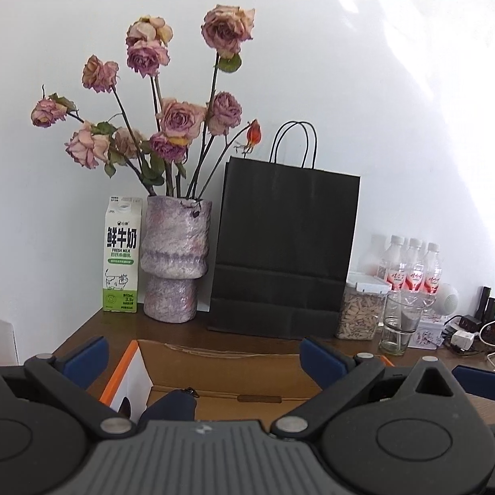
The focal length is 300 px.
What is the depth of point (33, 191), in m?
0.66
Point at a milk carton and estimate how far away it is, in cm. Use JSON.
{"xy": [120, 260], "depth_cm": 57.5}
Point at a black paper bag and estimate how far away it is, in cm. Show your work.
Location: (283, 257)
Edges: (274, 337), (293, 166)
Span in pixels = √((293 - 274)² + (337 - 166)²) = 172 px
Real span ≈ 32.5 cm
Depth = focal length · real span / span in pixels = 300 · 32.5 / 172 = 56.7 cm
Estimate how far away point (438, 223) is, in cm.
58.9
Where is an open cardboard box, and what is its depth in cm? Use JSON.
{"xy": [247, 377], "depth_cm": 35.2}
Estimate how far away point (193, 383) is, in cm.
35.5
